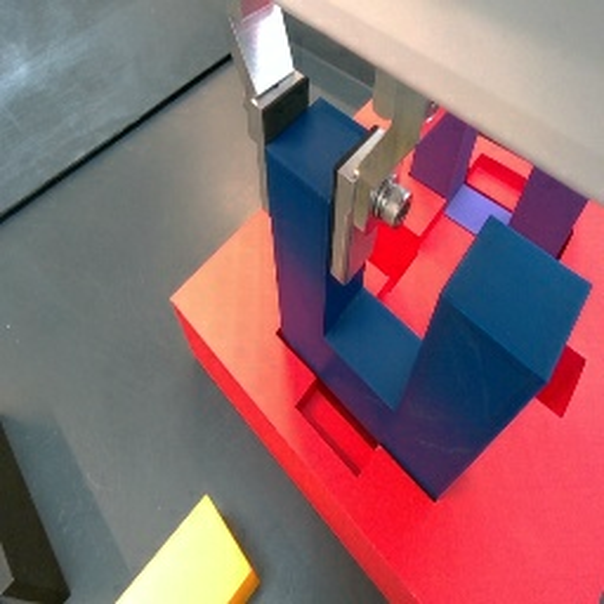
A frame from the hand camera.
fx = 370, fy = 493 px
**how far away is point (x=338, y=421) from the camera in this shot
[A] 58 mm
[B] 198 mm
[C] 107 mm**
B

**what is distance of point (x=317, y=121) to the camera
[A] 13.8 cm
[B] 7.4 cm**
A

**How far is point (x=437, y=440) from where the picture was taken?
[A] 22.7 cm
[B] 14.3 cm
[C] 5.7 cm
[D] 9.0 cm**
B

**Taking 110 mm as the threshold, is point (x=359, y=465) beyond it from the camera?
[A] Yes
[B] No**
A

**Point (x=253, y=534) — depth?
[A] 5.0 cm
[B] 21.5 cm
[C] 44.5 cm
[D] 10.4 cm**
B

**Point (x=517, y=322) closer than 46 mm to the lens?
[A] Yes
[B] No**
B

